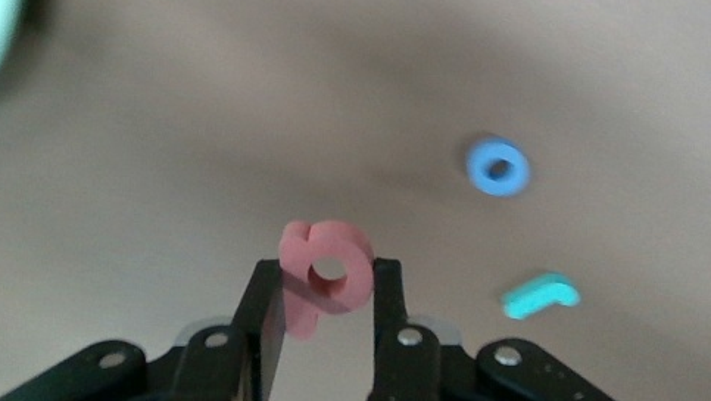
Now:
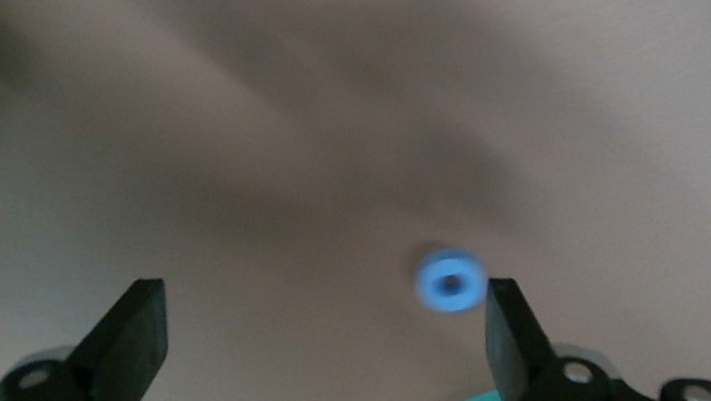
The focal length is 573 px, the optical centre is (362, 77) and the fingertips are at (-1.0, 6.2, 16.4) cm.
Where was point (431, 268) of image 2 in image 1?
[480, 154]
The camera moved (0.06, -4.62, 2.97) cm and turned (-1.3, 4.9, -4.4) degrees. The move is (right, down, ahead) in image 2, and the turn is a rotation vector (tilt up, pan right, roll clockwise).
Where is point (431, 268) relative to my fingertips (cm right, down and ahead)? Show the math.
In image 1: (480, 154)
Lens distortion: small
With the camera's turn undone = (480, 154) rotated by (1.3, -4.9, 4.4) degrees = (424, 147)
Parallax in y = 147 - 268 = -121 px
Pixels from centre = 147 - 77 = 70 px
Depth = (focal length × move down - pixels from centre × move ahead) / parallax = (573 × (-4.62) - 70 × 2.97) / (-121) = (-2647.26 - 207.9) / (-121) = -2855.16 / (-121) = 23.6 cm
Right of the camera = (x - centre x) × depth / focal length = (431 - 362) × 23.6 / 573 = 2.8 cm
Down from the camera = (y - centre y) × depth / focal length = (268 - 77) × 23.6 / 573 = 7.9 cm
From the fingertips = (right, down, depth) - fingertips = (2.8, 7.9, 23.6) - (-1.0, 6.2, 16.4) = (3.8, 1.7, 7.2) cm
Between the fingers? no
